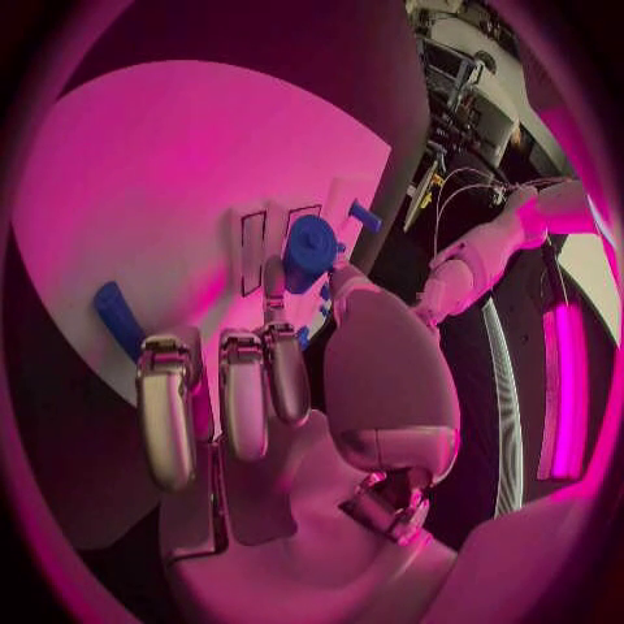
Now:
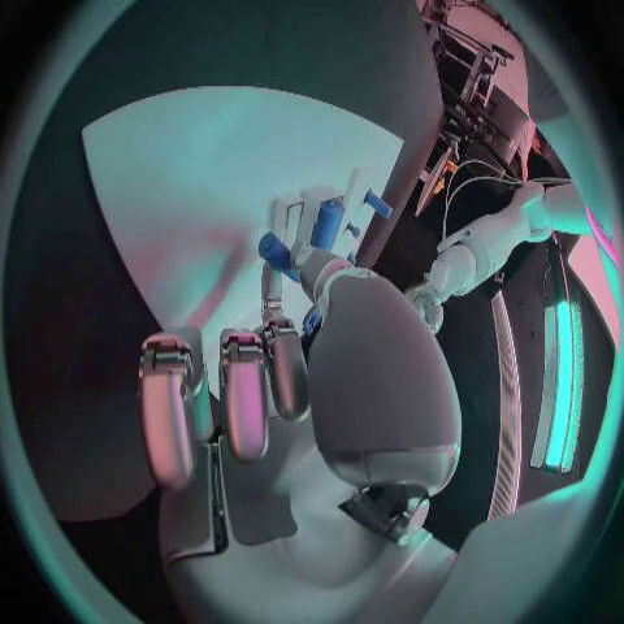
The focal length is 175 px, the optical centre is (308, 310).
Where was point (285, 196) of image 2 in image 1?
[242, 205]
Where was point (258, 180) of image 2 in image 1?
[202, 185]
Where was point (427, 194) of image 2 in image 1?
[414, 209]
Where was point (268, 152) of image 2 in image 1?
[214, 149]
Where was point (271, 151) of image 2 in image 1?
[218, 147]
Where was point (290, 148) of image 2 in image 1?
[246, 144]
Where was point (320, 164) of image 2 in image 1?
[290, 166]
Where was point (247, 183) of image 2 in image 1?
[187, 191]
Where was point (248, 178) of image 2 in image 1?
[189, 184]
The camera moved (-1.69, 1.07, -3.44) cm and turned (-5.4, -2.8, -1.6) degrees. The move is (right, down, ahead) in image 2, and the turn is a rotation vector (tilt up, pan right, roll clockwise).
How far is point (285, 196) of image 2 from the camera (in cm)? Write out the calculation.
Same point in image 1: (242, 205)
Lens distortion: too large to triangulate
Depth by eye ~ 13.3 cm
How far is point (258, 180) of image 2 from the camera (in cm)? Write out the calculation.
Same point in image 1: (202, 185)
Lens distortion: too large to triangulate
Depth by eye ~ 10.6 cm
